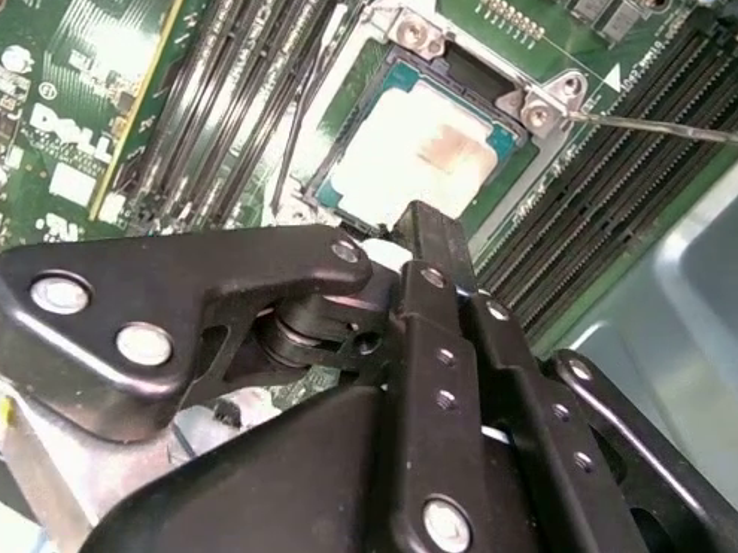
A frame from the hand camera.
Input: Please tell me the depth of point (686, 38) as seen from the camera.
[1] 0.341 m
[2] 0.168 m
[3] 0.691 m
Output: 2
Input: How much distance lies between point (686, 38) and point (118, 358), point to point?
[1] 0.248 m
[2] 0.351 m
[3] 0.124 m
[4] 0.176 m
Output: 4
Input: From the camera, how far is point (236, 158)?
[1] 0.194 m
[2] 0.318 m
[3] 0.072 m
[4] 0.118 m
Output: 1
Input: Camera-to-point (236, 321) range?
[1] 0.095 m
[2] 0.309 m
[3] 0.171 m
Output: 1
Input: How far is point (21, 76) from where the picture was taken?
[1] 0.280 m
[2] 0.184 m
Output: 2
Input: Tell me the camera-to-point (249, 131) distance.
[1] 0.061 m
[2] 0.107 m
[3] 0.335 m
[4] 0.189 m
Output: 4
